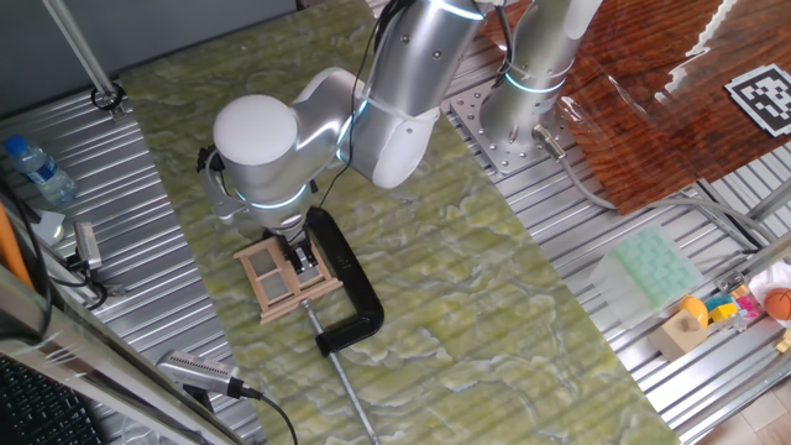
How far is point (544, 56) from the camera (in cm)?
100.6
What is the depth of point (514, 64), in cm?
106.4
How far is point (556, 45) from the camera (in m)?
0.98
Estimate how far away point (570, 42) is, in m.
0.98
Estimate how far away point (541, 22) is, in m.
0.96
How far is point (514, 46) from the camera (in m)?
1.04
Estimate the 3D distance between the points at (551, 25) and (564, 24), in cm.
2.2
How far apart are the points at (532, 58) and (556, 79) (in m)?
0.08
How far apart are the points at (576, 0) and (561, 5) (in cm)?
2.7
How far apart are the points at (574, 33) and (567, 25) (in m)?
0.03
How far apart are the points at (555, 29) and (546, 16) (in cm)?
2.6
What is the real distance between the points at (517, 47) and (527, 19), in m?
0.05
